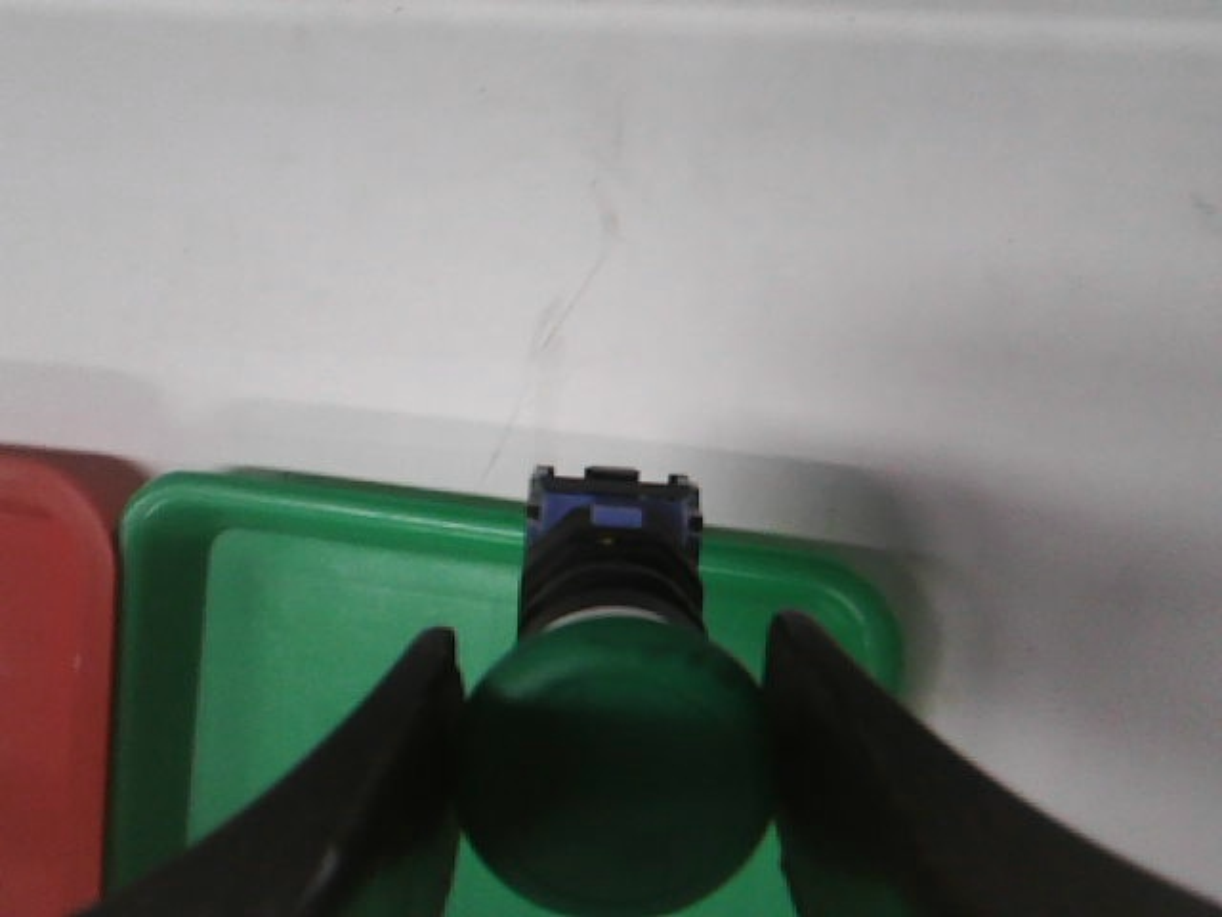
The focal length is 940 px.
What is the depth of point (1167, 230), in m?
0.276
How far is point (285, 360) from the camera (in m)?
0.324
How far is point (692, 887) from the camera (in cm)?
10.6
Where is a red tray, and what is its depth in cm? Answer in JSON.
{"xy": [58, 501], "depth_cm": 30.8}
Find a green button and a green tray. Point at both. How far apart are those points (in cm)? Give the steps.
Green button: at (617, 778), depth ≈ 10.5 cm
Green tray: at (277, 591), depth ≈ 32.6 cm
Offset across the image ≈ 11.5 cm
Depth offset = 32.6 - 10.5 = 22.1 cm
Straight-line distance = sqrt(offset across the image^2 + depth offset^2) = sqrt(11.5^2 + 22.1^2) = 24.9 cm
